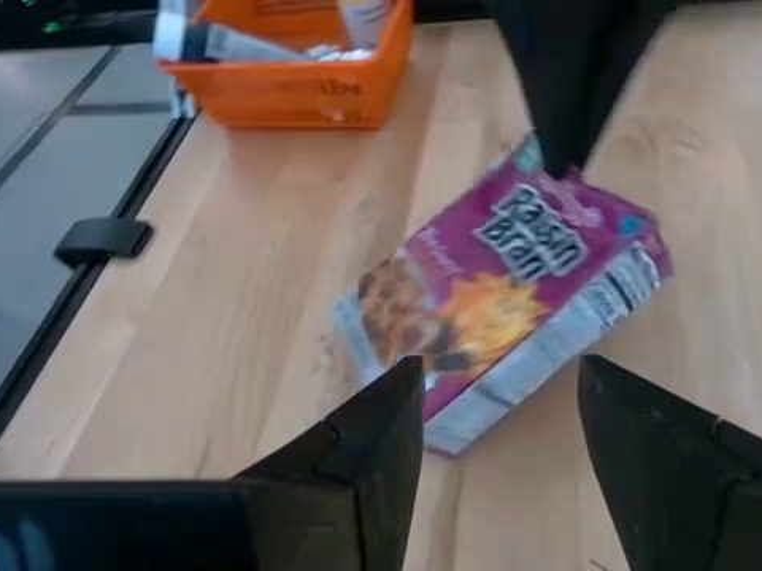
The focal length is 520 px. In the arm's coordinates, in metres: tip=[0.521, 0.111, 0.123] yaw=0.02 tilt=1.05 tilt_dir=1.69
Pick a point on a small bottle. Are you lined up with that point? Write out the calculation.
Small bottle: pixel (188, 40)
Going straight down, the gripper lands at: (525, 519)
Error right in the image ≈ -0.180 m
Error up in the image ≈ 0.261 m
Image right, in the arm's axes = (cos(yaw), sin(yaw)) = (cos(0.02), sin(0.02)) = (1.000, 0.020)
Image up, in the arm's axes = (-sin(yaw), cos(yaw)) = (-0.020, 1.000)
Move = error right * image right + error up * image up = -0.180 * (1.000, 0.020) + 0.261 * (-0.020, 1.000) = (-0.185, 0.257) m
Goal = tip + move = (0.521, 0.111) + (-0.185, 0.257) = (0.336, 0.368) m
Distance to move = sqrt((-0.185)^2 + 0.257^2) = 0.317 m
Lined up (within 0.02 m)? 0.317 >= 0.02, so no
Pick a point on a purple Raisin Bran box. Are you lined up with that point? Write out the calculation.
Purple Raisin Bran box: pixel (531, 267)
Going straight down, the gripper lands at: (525, 519)
Error right in the image ≈ 0.011 m
Error up in the image ≈ 0.072 m
Image right, in the arm's axes = (cos(yaw), sin(yaw)) = (cos(0.02), sin(0.02)) = (1.000, 0.020)
Image up, in the arm's axes = (-sin(yaw), cos(yaw)) = (-0.020, 1.000)
Move = error right * image right + error up * image up = 0.011 * (1.000, 0.020) + 0.072 * (-0.020, 1.000) = (0.010, 0.072) m
Goal = tip + move = (0.521, 0.111) + (0.010, 0.072) = (0.531, 0.183) m
Distance to move = sqrt(0.010^2 + 0.072^2) = 0.073 m
Lined up (within 0.02 m)? 0.073 >= 0.02, so no
